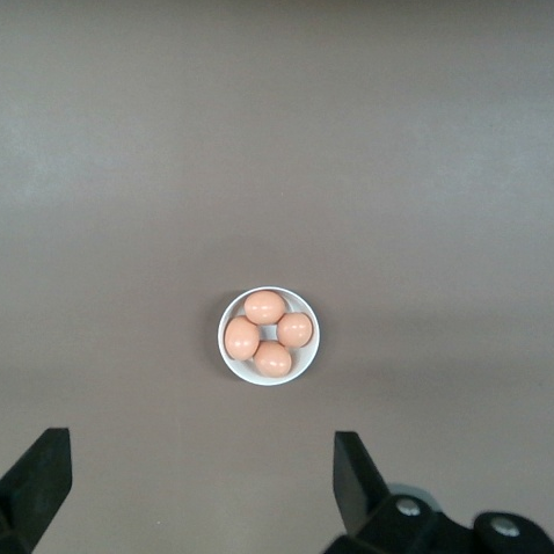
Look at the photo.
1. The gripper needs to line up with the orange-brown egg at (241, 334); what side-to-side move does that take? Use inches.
Right by 0.8 in
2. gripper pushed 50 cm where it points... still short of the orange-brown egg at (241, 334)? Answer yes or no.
No
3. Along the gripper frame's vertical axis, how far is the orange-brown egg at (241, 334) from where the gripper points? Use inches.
Down by 2.0 in
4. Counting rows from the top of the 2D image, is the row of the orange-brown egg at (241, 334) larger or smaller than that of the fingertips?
Smaller
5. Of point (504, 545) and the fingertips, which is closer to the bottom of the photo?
Point (504, 545)
